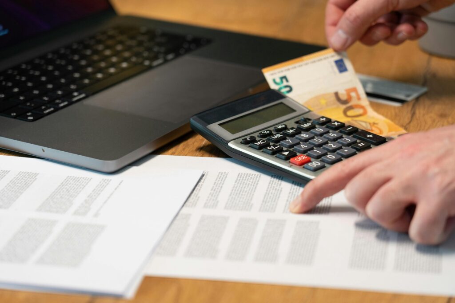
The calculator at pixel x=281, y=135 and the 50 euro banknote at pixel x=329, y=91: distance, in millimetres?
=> 97 millimeters
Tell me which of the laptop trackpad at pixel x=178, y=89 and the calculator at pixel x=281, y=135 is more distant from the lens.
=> the laptop trackpad
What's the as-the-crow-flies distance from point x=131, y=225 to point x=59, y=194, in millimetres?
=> 61 millimeters
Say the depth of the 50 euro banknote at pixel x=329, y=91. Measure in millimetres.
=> 638 millimeters
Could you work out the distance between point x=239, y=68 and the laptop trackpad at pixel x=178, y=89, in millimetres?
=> 64 millimeters
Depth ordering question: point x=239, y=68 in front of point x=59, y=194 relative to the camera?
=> nope
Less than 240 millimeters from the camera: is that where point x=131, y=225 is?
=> nope
